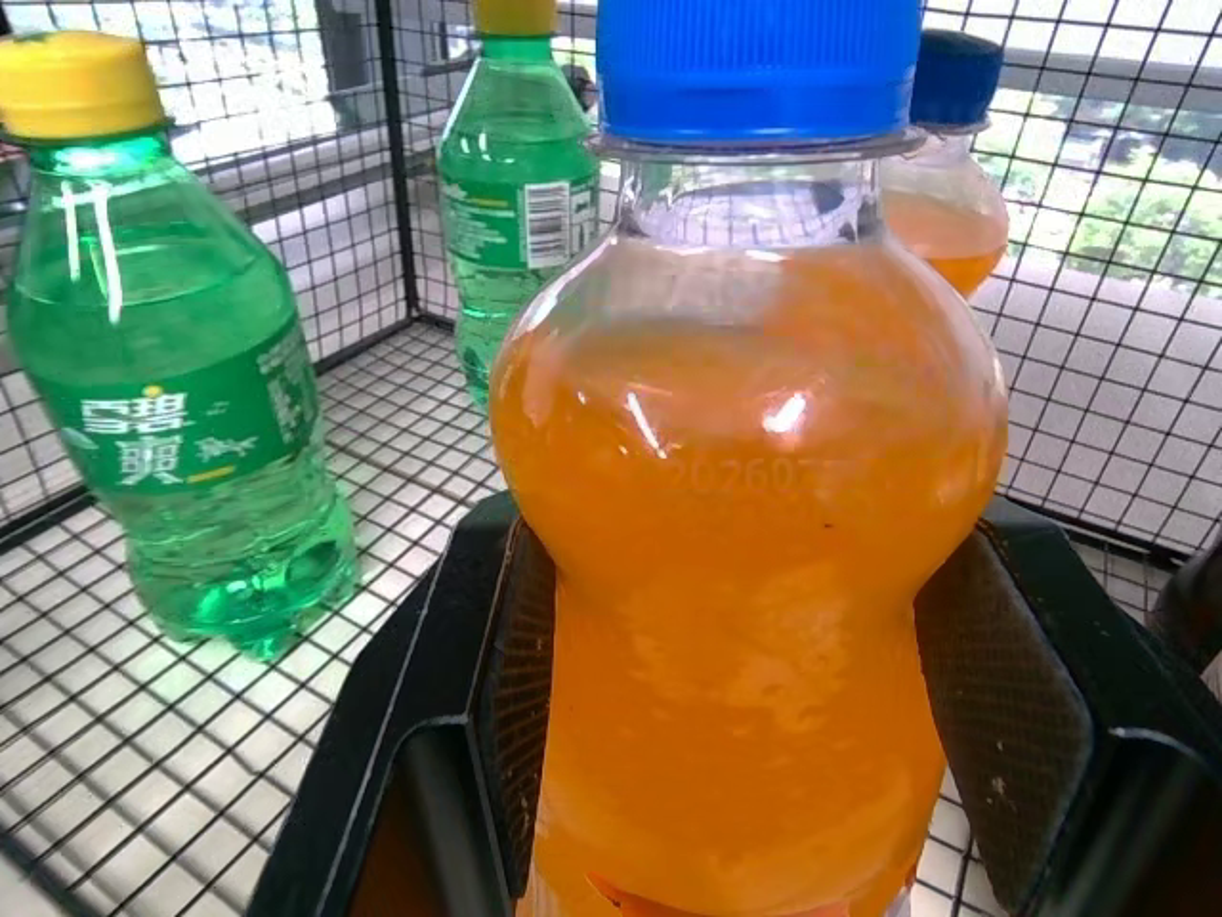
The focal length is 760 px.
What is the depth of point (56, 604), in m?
0.244
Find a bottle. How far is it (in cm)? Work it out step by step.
Pixel: (743, 575)
Edges: (499, 458), (1003, 458)
Apparent size = 1003 - 499 = 504 px
Actual size ~ 5.1 cm
Distance from the camera = focal length * actual size / apparent size = 760 * 5.1 / 504 = 7.7 cm
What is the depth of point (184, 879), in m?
0.179
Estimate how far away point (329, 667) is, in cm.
23.1
